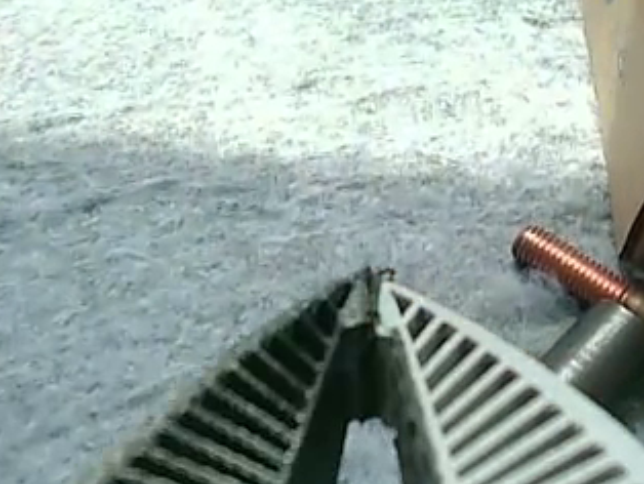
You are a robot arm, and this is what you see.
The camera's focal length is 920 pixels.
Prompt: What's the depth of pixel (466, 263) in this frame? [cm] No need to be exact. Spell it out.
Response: twenty-one centimetres

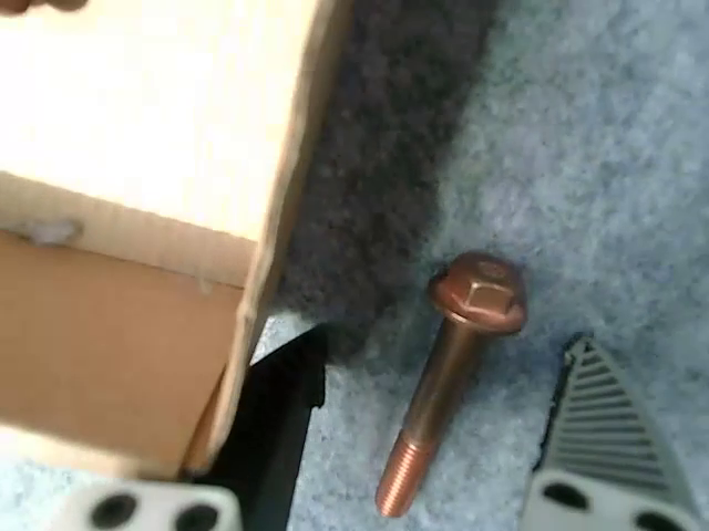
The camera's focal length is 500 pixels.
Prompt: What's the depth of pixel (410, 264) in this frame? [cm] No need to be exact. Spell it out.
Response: eleven centimetres

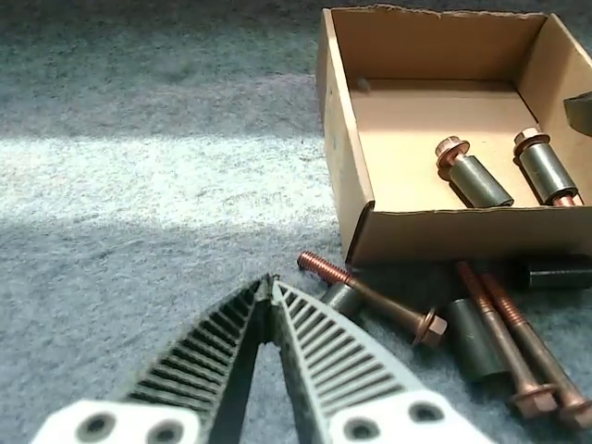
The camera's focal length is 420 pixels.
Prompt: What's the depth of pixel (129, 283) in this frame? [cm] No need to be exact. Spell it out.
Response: twenty centimetres

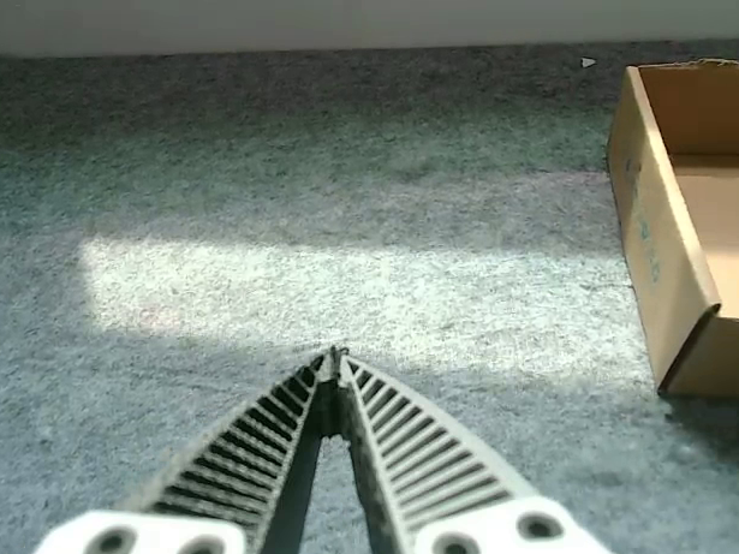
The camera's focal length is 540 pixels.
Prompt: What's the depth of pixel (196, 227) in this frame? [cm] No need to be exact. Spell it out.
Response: thirty centimetres

